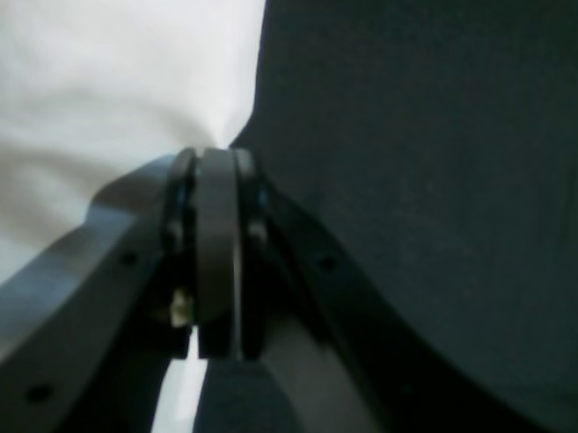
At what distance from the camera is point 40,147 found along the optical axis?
121 millimetres

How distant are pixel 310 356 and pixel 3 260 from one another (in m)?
0.09

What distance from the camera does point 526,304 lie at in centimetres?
29.6

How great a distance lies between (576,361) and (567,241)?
92 mm

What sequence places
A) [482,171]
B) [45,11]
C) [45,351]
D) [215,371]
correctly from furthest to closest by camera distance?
[482,171] → [215,371] → [45,11] → [45,351]

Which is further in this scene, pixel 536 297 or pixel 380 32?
pixel 536 297

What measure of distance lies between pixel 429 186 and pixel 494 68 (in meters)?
0.06

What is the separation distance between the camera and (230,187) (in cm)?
9.8

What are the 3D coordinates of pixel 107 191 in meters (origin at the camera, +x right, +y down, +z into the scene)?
(-0.052, -0.007, 0.132)

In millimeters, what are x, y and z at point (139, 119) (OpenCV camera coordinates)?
(-43, -28, 133)

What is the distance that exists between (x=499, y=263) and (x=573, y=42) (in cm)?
11.9

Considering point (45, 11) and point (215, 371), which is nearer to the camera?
point (45, 11)

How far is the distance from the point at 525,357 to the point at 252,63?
0.25 meters

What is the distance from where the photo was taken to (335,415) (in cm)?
6.7

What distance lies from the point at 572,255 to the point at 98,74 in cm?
29.5

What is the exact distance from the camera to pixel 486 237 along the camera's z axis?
0.859ft

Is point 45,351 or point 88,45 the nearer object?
point 45,351

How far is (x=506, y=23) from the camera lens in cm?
23.4

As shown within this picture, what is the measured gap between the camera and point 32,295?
125 mm

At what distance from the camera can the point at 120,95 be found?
0.13 metres

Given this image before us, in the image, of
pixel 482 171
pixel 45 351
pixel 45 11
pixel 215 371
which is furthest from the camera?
pixel 482 171

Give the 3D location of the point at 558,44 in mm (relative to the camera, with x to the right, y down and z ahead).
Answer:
(132, -86, 261)

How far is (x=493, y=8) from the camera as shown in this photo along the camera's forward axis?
228 mm
